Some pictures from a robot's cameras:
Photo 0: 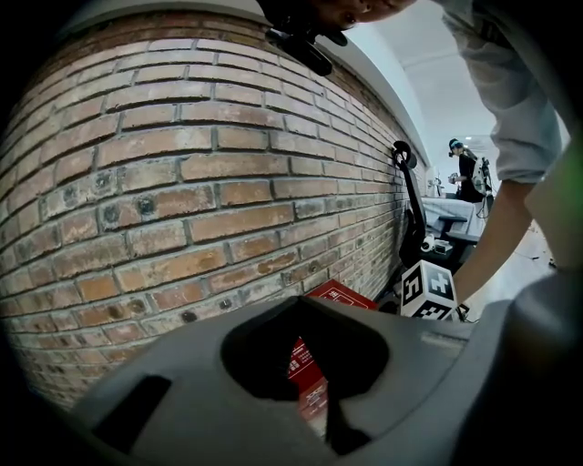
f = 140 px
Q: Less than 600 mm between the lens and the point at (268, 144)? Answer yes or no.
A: Yes.
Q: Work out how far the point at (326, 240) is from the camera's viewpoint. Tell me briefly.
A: Approximately 439 mm.
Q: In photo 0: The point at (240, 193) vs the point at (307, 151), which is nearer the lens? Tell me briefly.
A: The nearer one is the point at (240, 193).
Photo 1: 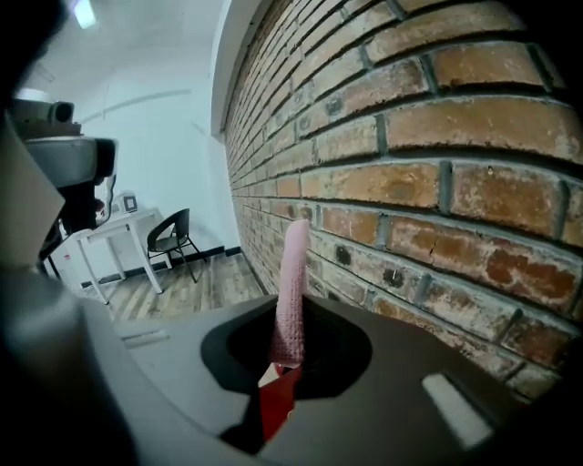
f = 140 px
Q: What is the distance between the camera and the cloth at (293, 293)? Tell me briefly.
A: 90 mm or so.
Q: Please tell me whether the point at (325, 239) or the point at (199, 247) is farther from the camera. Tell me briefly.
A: Farther: the point at (199, 247)
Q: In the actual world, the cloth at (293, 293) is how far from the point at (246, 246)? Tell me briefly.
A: Somewhere around 1240 mm.
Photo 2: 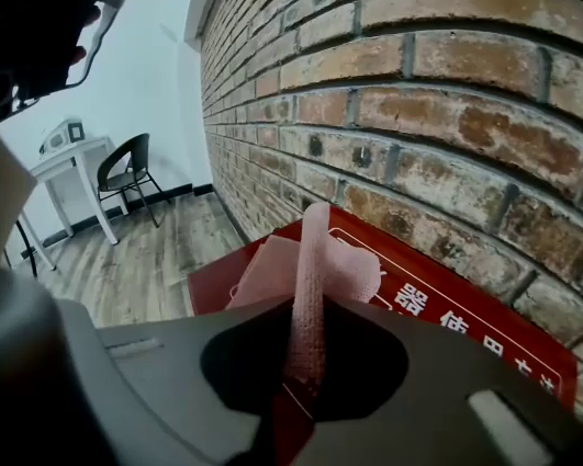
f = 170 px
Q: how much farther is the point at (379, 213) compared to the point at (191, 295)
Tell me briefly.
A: Around 50 mm deeper.
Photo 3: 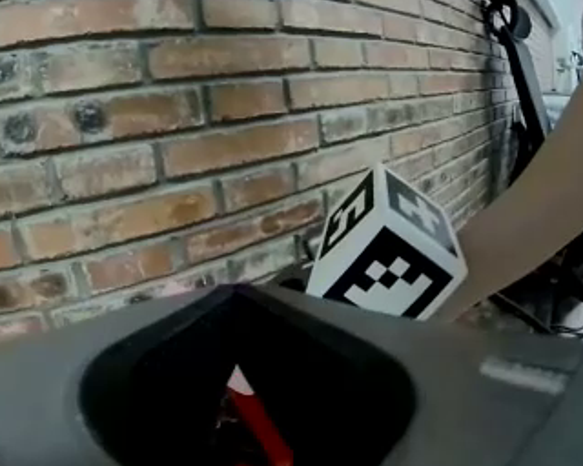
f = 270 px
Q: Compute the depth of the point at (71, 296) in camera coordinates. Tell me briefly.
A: Somewhere near 270 mm.
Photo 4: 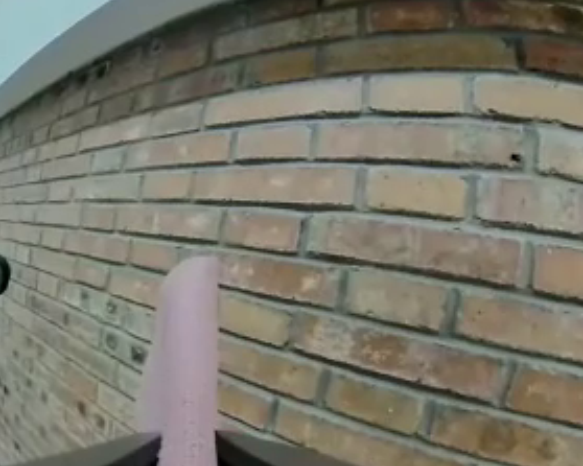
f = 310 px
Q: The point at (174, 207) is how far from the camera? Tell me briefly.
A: Looks like 470 mm.
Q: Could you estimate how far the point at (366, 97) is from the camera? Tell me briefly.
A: Looks like 388 mm.
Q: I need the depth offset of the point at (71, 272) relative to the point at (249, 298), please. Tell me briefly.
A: The point at (71, 272) is 152 mm farther back.
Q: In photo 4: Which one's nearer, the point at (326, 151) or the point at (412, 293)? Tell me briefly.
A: Closer: the point at (412, 293)
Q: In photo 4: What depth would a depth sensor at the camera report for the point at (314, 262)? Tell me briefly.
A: The camera is 384 mm from the point at (314, 262).
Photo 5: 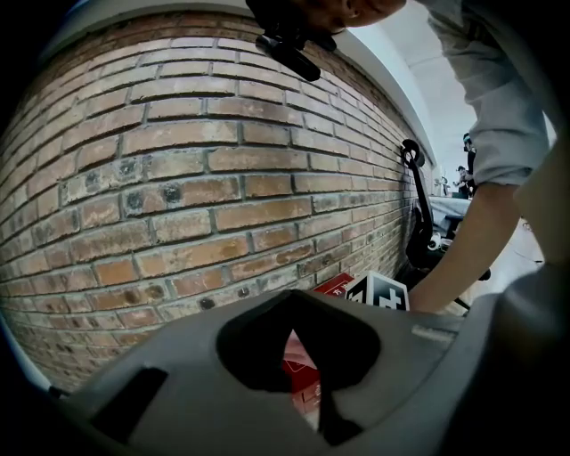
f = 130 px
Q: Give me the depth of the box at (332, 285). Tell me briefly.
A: Around 386 mm.
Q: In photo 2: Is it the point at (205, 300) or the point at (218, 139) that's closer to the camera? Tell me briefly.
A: It looks like the point at (205, 300) is nearer.
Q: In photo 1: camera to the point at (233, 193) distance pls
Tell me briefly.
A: It's roughly 1264 mm from the lens.
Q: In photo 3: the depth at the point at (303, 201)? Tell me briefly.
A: Roughly 428 mm.
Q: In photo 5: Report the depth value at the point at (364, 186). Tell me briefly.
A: 472 mm or so.
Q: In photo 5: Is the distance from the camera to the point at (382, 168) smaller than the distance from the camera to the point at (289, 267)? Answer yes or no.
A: No.
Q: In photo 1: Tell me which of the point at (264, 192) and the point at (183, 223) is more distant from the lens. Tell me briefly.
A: The point at (183, 223) is further.
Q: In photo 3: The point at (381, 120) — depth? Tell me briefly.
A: 483 mm.
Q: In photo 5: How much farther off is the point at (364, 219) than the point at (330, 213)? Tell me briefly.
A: About 105 mm.
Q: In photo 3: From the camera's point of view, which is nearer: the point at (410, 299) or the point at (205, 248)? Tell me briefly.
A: The point at (410, 299), by the look of it.
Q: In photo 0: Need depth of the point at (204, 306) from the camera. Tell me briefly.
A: Depth: 250 mm.
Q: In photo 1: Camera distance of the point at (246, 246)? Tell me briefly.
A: Close to 1246 mm.
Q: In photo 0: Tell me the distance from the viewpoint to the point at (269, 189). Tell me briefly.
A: 303 mm or so.
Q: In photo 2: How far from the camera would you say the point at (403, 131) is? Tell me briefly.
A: Its depth is about 120 mm.
